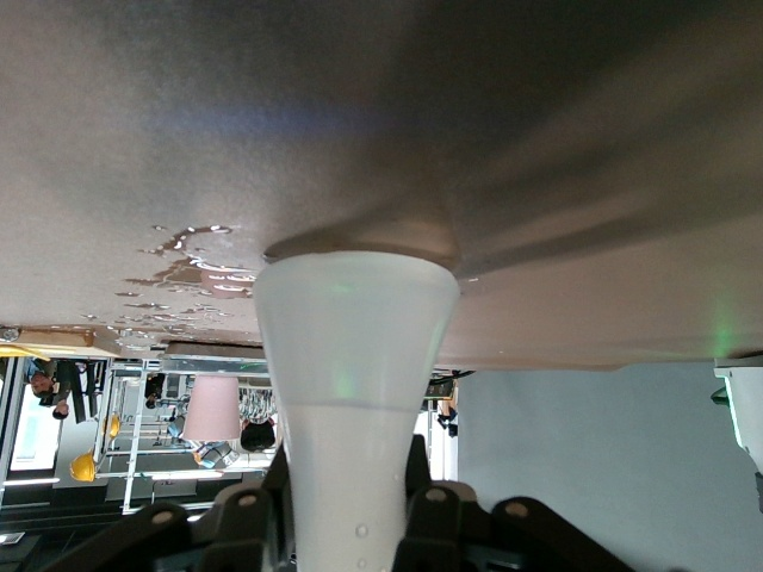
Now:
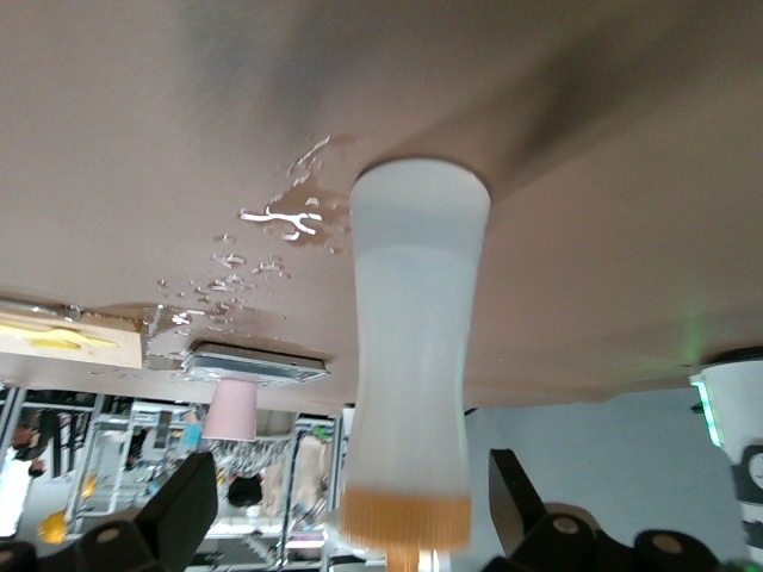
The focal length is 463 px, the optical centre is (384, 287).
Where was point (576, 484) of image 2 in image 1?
[581, 431]
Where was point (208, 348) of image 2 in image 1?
[177, 348]
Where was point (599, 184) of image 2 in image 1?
[630, 267]
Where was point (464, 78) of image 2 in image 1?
[385, 175]
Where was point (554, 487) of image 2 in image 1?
[559, 434]
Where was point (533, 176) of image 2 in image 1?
[528, 261]
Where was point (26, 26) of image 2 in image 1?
out of view
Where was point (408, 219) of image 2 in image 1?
[328, 354]
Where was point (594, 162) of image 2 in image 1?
[626, 252]
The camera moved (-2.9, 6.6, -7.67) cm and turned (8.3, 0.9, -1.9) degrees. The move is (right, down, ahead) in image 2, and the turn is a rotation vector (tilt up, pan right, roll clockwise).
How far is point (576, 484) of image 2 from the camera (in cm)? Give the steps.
In image 1: (581, 431)
Lens distortion: small
Corrected for the turn = (581, 431) rotated by (-8.3, -0.9, 1.9) degrees = (578, 514)
Shift in y = 514 − 484 = 30 px
Pixels from centre = 514 − 287 = 227 px
Depth = (focal length × move down − pixels from centre × move ahead) ÷ shift = (463 × 6.6 − 227 × (-7.67)) ÷ 30 = (3055.8 − (-1741.09)) ÷ 30 = 4796.89 ÷ 30 = 159.9 cm
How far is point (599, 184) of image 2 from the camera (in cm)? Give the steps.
In image 1: (630, 267)
Lens distortion: small
Corrected for the turn = (630, 267) rotated by (-8.3, -0.9, 1.9) degrees = (621, 342)
Shift in y = 342 − 184 = 158 px
Pixels from centre = 342 − 287 = 55 px
Depth = (focal length × move down − pixels from centre × move ahead) ÷ shift = (463 × 6.6 − 55 × (-7.67)) ÷ 158 = (3055.8 − (-421.85)) ÷ 158 = 3477.65 ÷ 158 = 22.0 cm
